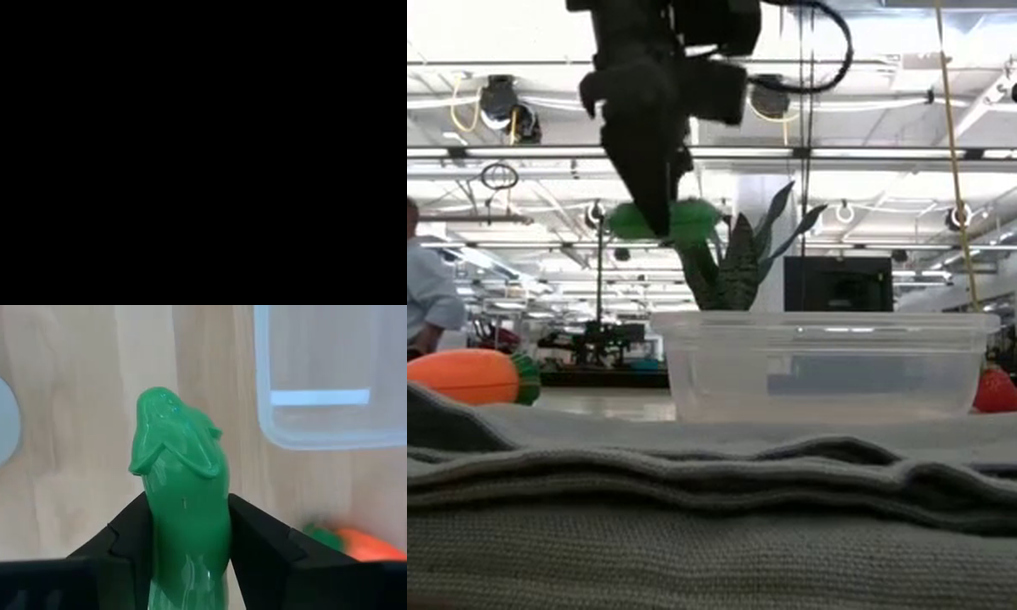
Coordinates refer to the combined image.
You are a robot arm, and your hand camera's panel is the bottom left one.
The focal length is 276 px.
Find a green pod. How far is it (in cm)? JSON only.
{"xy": [179, 449], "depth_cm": 8.8}
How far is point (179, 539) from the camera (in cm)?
8.9
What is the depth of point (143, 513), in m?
0.086
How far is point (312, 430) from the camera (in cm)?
23.0
